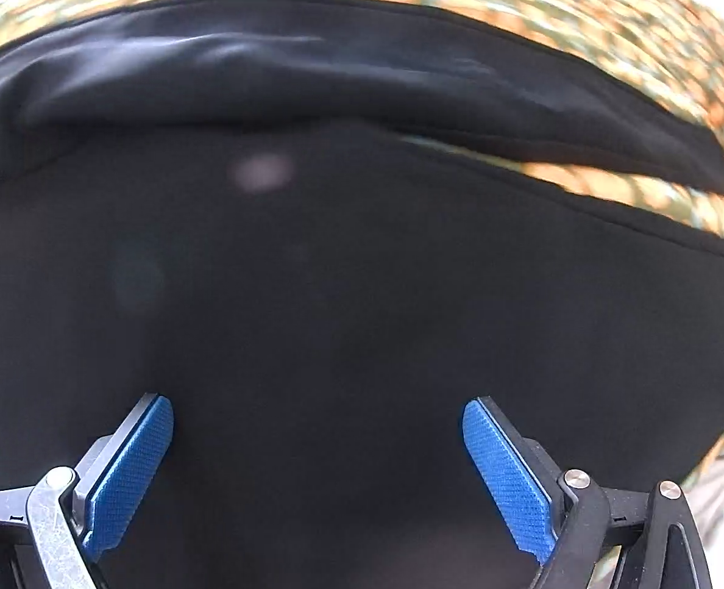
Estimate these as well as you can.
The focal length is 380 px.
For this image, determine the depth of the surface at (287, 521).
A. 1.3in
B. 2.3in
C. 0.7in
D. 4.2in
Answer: D. 4.2in
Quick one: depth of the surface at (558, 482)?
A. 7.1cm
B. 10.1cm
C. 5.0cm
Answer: A. 7.1cm
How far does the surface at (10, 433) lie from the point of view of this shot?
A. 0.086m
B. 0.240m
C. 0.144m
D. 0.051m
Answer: A. 0.086m
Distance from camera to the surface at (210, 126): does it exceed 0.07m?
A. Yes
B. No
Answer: A. Yes
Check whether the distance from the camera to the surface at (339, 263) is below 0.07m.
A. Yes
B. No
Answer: B. No
